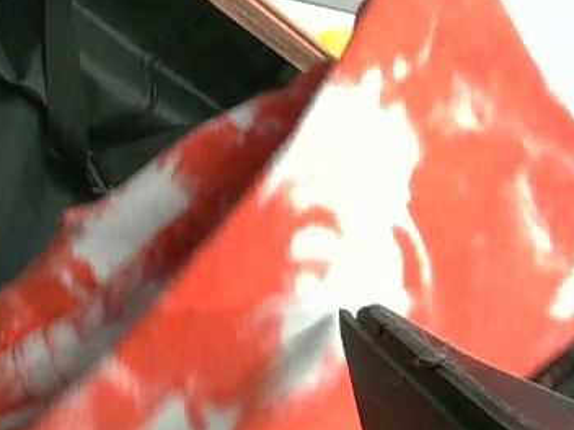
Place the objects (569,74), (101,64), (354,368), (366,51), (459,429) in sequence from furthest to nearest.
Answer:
(569,74) → (101,64) → (366,51) → (354,368) → (459,429)

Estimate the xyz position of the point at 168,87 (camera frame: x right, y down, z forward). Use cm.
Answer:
(-7.9, -8.5, 46.4)

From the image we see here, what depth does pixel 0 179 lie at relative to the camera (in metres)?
0.373

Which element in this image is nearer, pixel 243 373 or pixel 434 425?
pixel 434 425

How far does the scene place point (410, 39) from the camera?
18.0cm

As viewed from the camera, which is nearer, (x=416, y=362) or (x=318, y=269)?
(x=416, y=362)

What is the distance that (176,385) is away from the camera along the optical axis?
5.79 inches

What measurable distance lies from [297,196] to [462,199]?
0.049 metres

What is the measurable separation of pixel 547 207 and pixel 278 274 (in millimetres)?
85

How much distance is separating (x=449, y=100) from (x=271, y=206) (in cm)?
6.0

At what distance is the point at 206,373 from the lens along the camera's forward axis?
149mm

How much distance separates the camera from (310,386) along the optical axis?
154 mm

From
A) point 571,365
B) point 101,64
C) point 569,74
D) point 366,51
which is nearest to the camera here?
point 366,51

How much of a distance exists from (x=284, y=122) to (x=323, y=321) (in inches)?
1.90

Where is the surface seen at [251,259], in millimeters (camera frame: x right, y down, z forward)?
(-8, 10, 153)

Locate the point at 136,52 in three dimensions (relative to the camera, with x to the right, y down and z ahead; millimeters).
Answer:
(-98, -105, 449)

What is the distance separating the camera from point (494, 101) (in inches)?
7.67

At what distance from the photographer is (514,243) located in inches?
7.58

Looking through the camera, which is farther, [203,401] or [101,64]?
[101,64]

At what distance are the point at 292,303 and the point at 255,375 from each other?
0.057 ft

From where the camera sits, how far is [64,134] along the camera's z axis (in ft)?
1.312

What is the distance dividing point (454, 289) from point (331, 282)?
0.119 feet

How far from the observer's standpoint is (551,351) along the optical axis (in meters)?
0.198
